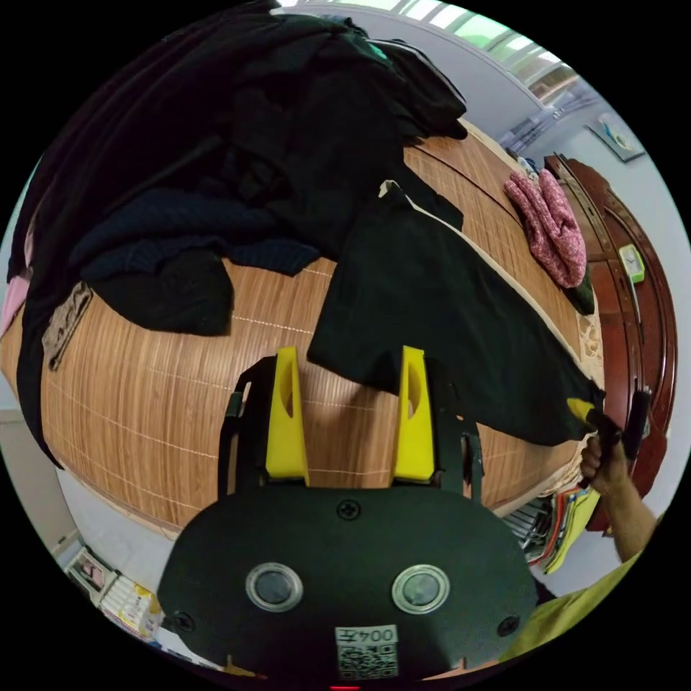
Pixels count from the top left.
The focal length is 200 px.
camera proximity point x=183, y=254 vs point x=317, y=261: point x=183, y=254
viewer distance to point x=206, y=261: 19 cm
distance from camera to point x=461, y=270: 31 cm
point x=403, y=185 depth (from camera): 29 cm
nearer item, point x=199, y=364 vs point x=462, y=211: point x=199, y=364
point x=183, y=254 / point x=317, y=261 distance: 17 cm
